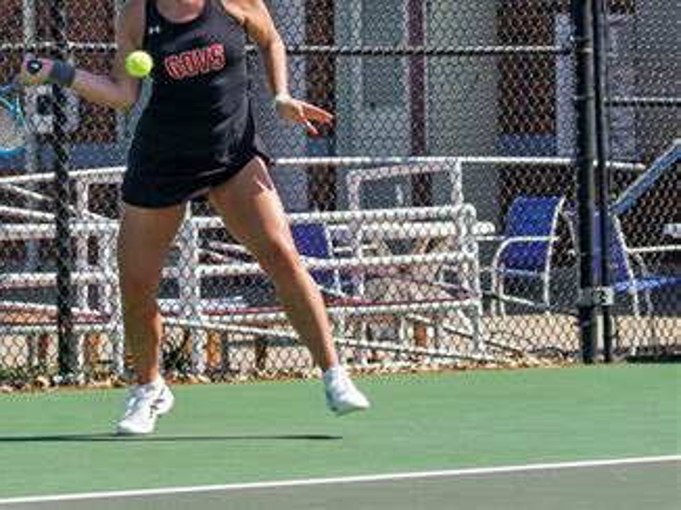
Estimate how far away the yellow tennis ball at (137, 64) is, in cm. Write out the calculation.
Edges: (124, 64), (153, 64)
True size ~ 9.6 cm
Size in the image = 153 - 124 = 29 px
Focal length ~ 2830 px
Distance from the camera = focal length * true size / size in the image = 2830 * 9.6 / 29 = 936.8 cm
